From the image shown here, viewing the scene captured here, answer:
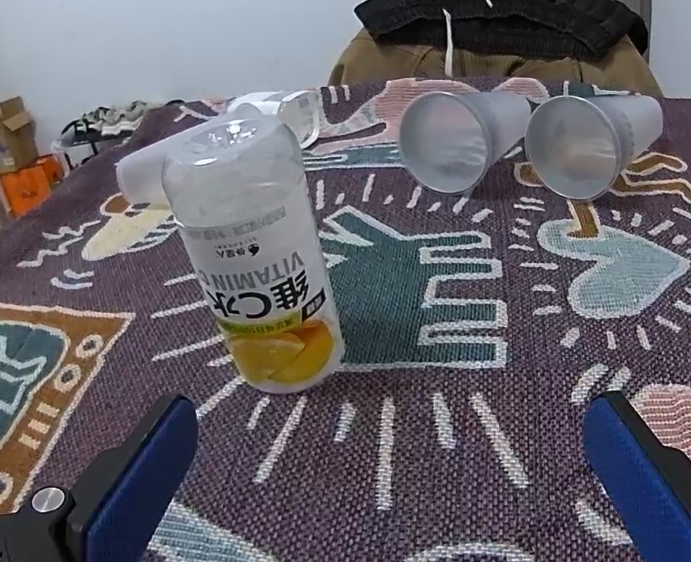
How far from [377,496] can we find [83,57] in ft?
7.901

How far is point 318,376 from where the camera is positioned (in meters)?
0.248

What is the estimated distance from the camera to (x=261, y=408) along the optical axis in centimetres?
24.4

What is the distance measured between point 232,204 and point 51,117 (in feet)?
8.517

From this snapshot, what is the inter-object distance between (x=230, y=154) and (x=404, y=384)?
5.43 inches

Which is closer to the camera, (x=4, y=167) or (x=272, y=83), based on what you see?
(x=272, y=83)

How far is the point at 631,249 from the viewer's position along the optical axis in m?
0.298

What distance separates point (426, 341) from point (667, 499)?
20.0 cm

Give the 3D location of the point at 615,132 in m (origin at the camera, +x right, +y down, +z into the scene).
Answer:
(0.199, -0.109, 0.309)

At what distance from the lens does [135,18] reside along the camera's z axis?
1.748 m

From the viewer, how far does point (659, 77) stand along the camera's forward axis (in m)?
1.376

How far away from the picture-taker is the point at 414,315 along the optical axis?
0.930 ft

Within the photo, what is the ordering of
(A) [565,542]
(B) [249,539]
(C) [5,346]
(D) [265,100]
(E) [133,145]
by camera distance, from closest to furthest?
(A) [565,542] → (B) [249,539] → (C) [5,346] → (D) [265,100] → (E) [133,145]

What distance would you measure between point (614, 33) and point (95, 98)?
223.2cm

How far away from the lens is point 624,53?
569 millimetres

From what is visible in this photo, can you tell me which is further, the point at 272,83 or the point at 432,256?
the point at 272,83

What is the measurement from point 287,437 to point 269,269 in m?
0.083

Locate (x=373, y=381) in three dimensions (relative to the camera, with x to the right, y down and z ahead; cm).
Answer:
(1.4, 5.2, 24.7)

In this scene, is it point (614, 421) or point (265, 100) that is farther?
point (265, 100)

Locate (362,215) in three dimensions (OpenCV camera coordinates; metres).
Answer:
(0.013, -0.052, 0.384)

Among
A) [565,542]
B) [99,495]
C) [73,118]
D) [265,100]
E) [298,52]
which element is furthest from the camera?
[73,118]

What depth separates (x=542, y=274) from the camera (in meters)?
0.295

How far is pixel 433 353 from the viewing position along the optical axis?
0.843 ft
